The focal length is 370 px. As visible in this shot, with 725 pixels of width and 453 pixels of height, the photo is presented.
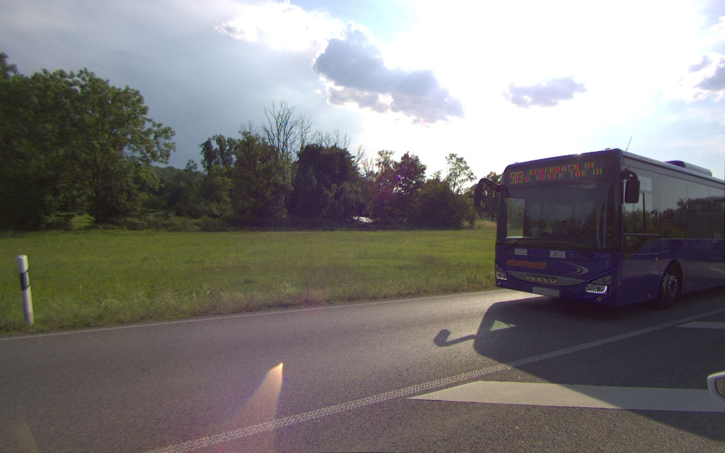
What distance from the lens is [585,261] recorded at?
737cm

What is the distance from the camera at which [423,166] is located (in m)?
67.2

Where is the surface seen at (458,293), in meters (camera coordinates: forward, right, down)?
(8.58, 2.17, 1.43)

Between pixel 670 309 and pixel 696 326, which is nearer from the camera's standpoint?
pixel 696 326

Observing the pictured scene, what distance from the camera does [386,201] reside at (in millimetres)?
65061

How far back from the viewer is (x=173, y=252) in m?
18.6

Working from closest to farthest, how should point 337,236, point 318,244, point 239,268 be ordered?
1. point 239,268
2. point 318,244
3. point 337,236

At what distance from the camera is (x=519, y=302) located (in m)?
7.78

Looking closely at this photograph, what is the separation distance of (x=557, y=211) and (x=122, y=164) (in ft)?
112

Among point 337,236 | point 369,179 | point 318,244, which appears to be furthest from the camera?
point 369,179

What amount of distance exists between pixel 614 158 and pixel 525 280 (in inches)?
118

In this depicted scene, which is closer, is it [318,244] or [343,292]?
[343,292]

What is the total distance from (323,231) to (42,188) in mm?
23539

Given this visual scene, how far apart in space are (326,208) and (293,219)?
5.93 m

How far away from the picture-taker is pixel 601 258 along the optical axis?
23.5 feet

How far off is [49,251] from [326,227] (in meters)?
30.7

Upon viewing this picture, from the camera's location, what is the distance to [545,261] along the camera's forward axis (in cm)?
816

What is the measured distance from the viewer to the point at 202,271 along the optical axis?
11.4 meters

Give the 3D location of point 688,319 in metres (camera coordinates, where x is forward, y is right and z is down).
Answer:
(6.43, 5.58, 1.50)

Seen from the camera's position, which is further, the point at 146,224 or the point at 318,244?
the point at 146,224

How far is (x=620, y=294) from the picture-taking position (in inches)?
275

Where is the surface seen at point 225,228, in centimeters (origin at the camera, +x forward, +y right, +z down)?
(3840, -1440, -10)

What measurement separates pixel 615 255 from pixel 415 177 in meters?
60.6
